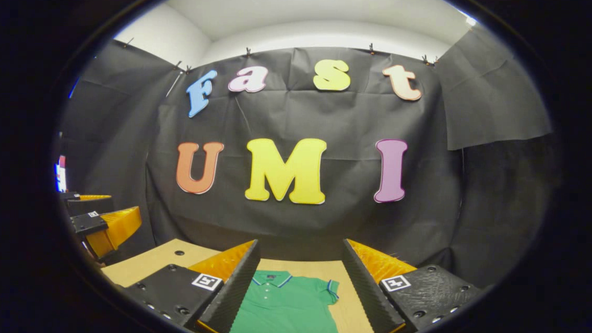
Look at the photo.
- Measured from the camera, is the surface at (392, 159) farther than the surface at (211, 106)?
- no
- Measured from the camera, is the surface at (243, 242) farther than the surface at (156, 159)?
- no
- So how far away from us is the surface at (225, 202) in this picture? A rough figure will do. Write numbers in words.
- seventy-three centimetres
